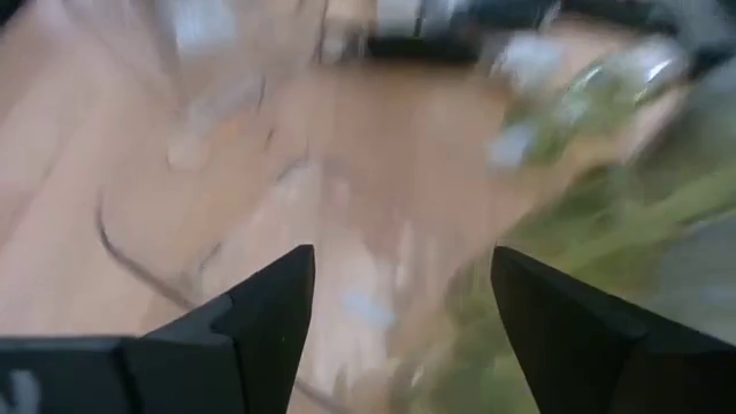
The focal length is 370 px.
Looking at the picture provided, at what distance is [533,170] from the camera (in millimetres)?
350

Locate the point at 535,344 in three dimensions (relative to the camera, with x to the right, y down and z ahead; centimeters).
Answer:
(3.7, 3.0, 8.3)

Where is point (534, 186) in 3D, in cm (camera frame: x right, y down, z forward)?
(15.2, -1.9, 34.1)

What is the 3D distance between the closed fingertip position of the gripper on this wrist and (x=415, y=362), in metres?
0.16

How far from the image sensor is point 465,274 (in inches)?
11.27

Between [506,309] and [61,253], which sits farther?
[61,253]

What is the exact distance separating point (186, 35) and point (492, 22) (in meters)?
0.30

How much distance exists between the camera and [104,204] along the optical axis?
0.26 m

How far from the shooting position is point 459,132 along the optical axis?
35.5 cm

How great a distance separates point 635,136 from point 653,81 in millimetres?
72

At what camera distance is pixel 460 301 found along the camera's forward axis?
0.27 meters

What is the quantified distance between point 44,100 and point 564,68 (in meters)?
0.51

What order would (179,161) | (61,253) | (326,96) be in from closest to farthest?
(61,253) < (179,161) < (326,96)

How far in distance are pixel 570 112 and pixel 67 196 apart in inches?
15.32

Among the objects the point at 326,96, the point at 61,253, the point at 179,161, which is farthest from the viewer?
the point at 326,96

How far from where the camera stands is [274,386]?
0.08 m

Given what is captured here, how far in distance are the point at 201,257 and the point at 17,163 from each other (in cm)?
14.8

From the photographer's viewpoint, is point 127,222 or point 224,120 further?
point 224,120

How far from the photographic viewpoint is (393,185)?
312 millimetres

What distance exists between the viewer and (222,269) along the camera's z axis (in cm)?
25.2

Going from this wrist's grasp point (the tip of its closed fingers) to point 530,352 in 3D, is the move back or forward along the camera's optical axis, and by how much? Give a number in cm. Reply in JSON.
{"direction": "back", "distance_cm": 2.4}

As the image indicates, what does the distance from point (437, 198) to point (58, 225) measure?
27.3 centimetres

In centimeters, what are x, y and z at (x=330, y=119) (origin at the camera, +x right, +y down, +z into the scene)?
(-3.3, -7.9, 33.3)

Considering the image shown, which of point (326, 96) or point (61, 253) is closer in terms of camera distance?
point (61, 253)

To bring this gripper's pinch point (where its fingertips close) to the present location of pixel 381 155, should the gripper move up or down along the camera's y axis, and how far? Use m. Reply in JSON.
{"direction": "up", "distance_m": 0.063}

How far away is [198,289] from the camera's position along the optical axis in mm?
243

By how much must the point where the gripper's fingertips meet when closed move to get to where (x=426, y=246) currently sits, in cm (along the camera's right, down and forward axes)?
(3.5, 1.2, 18.1)
